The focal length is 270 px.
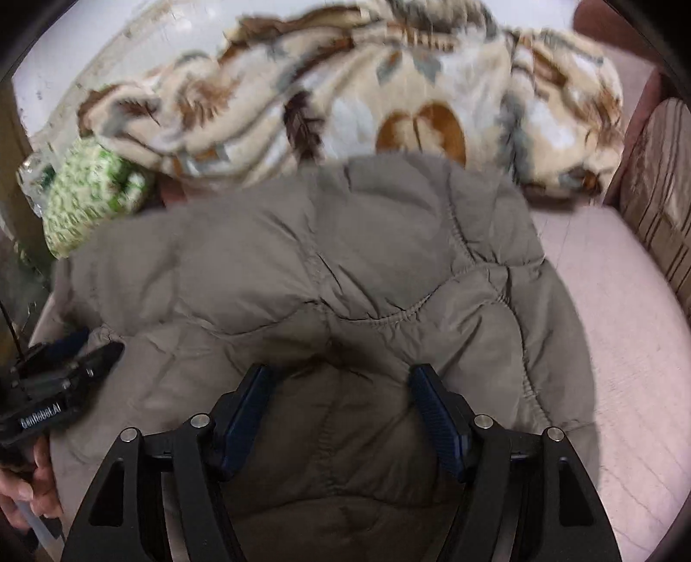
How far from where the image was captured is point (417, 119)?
253 mm

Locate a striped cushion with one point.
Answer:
(660, 186)

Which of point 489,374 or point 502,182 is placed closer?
point 489,374

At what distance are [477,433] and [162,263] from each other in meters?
0.17

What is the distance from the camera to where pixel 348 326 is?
110 millimetres

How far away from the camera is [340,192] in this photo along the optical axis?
137 mm

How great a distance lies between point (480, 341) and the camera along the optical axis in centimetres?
10.0

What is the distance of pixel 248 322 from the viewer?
110 millimetres

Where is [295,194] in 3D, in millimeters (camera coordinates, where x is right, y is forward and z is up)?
(-25, 137, 57)

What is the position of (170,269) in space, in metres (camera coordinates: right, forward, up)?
(-0.096, 0.127, 0.016)

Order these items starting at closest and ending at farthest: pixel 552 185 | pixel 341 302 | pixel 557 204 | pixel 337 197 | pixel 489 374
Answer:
pixel 489 374 → pixel 341 302 → pixel 337 197 → pixel 552 185 → pixel 557 204

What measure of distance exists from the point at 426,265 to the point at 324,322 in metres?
0.05

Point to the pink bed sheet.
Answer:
(604, 311)

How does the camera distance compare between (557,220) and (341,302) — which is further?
(557,220)

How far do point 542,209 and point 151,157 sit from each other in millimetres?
581

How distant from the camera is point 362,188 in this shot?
13.8 centimetres

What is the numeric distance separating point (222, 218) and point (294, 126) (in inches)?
9.03

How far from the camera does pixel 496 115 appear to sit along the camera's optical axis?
0.692ft

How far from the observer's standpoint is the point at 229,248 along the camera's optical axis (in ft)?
0.40
